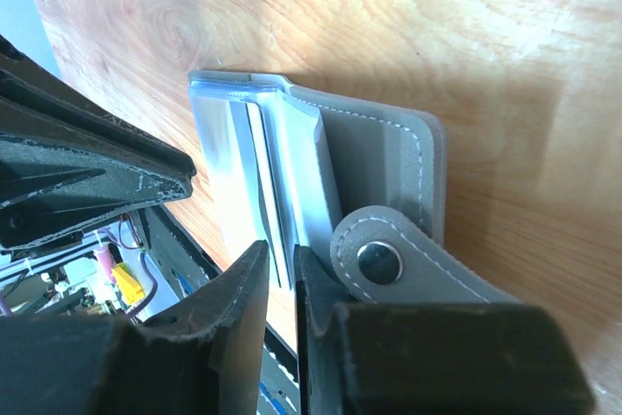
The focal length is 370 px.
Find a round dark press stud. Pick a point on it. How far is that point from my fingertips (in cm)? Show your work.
Where the fingertips would meet: at (280, 250), depth ≈ 14.9 cm
Round dark press stud: at (378, 257), depth ≈ 8.7 cm
Ahead = object depth - fingertip depth = 8.7 - 14.9 = -6.2 cm
Right of the fingertips ≈ 2.6 cm
Down from the fingertips ≈ -0.6 cm
Total distance = √(ahead² + right² + down²) = √((-6.2)² + 2.6² + (-0.6)²) = 6.7 cm
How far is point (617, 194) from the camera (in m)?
0.068
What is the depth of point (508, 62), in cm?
7.4
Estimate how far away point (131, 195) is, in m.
0.158
